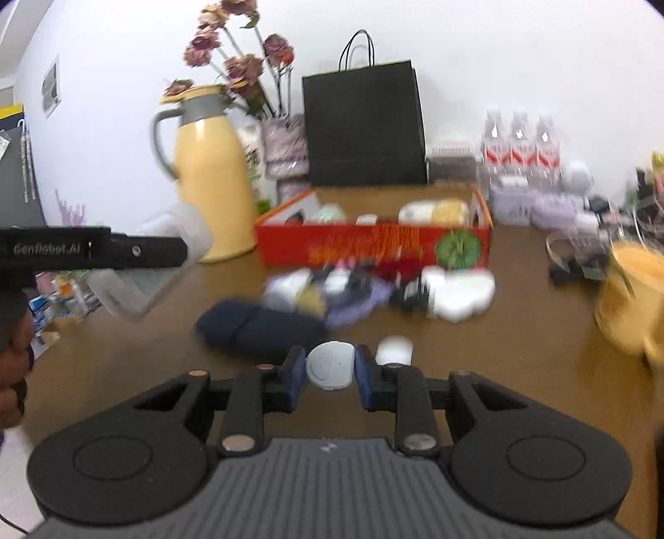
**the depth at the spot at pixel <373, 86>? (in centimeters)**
53 centimeters

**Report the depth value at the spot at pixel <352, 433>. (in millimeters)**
198 millimeters

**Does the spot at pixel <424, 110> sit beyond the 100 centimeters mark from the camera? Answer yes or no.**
No

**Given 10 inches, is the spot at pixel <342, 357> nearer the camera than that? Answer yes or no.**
Yes

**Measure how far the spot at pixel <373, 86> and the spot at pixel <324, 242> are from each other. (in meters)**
0.38 meters

